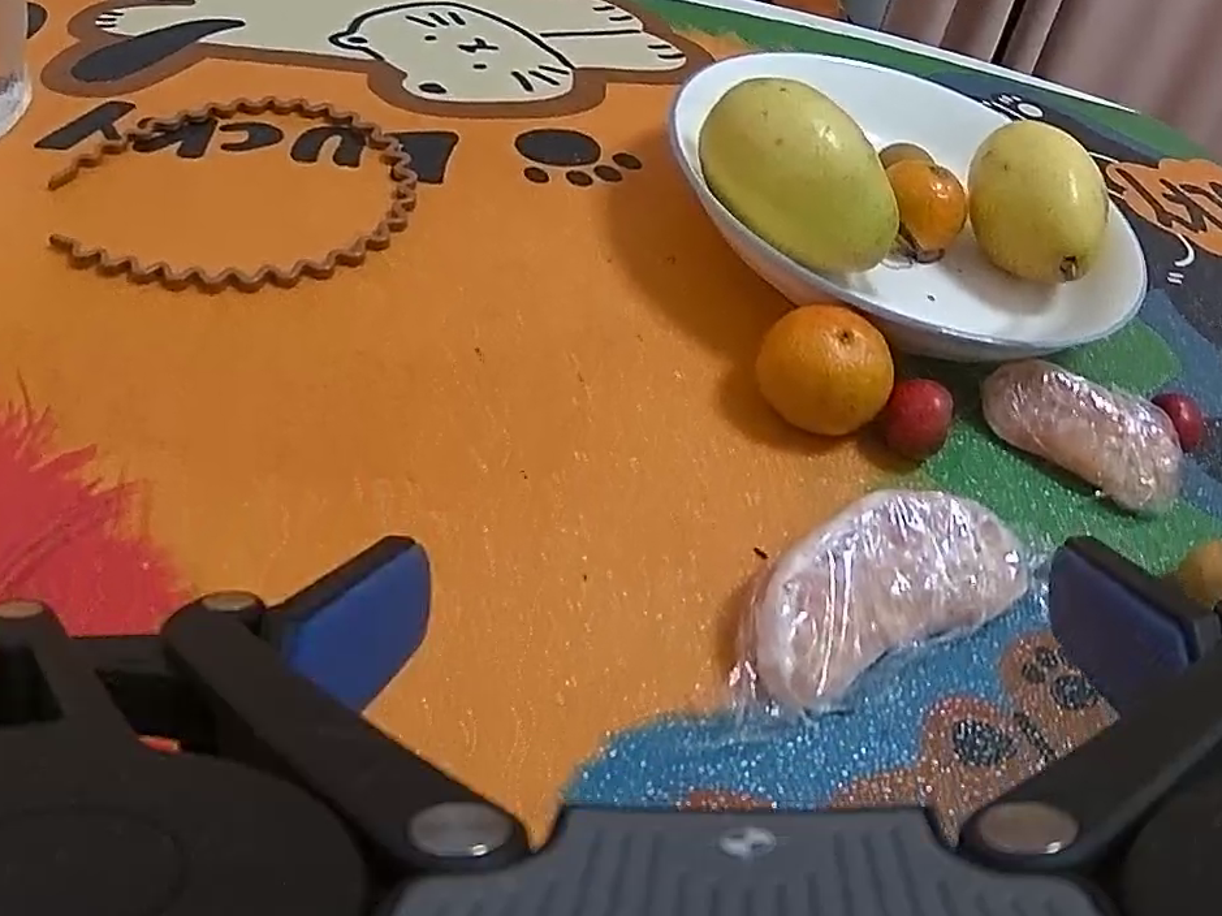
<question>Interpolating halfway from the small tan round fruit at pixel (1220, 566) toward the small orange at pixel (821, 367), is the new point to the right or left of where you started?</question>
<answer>Left.</answer>
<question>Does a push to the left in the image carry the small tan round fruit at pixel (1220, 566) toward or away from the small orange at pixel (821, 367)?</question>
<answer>Toward.</answer>
